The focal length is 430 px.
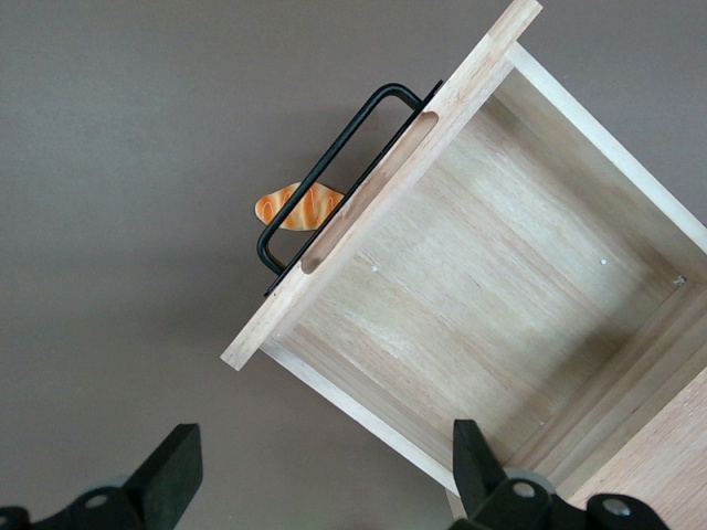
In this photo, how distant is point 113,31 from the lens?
0.532 m

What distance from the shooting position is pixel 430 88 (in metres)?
0.553

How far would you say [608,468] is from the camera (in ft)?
0.991

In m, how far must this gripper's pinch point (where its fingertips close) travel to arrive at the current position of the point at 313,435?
0.528

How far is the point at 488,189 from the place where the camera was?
1.270ft

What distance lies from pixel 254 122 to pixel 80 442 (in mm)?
543

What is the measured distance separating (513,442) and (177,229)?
0.488 metres

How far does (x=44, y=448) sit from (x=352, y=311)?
0.574 m

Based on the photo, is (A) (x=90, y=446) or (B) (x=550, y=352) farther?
(A) (x=90, y=446)

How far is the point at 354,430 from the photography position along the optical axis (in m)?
0.650

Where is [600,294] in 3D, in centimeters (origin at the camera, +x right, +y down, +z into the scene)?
(23.2, 2.2, 40.5)

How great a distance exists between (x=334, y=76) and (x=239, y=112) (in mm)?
131

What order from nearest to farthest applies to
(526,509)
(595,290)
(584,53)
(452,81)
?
(526,509) → (452,81) → (595,290) → (584,53)

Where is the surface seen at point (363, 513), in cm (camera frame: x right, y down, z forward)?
(1.2, 38.8, 68.1)

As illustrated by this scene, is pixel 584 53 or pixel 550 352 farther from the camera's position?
pixel 584 53

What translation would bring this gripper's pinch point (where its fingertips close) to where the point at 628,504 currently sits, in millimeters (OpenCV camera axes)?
(72, -1, -70)

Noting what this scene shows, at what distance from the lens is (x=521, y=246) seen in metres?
0.399

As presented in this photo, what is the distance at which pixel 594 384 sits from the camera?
390 mm

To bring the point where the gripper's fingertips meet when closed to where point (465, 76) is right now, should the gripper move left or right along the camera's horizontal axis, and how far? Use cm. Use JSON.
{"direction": "right", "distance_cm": 8.0}

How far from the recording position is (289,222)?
0.562 meters

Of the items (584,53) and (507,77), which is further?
(584,53)

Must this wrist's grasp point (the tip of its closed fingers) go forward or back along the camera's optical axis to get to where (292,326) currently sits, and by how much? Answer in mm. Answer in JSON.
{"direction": "forward", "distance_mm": 192}

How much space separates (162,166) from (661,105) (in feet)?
2.177

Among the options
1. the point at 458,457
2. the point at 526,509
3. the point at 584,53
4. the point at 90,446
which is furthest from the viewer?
the point at 90,446

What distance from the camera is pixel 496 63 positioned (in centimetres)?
26.3

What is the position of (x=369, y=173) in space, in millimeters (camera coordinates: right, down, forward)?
(9, -72, 315)

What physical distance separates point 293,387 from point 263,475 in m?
0.158
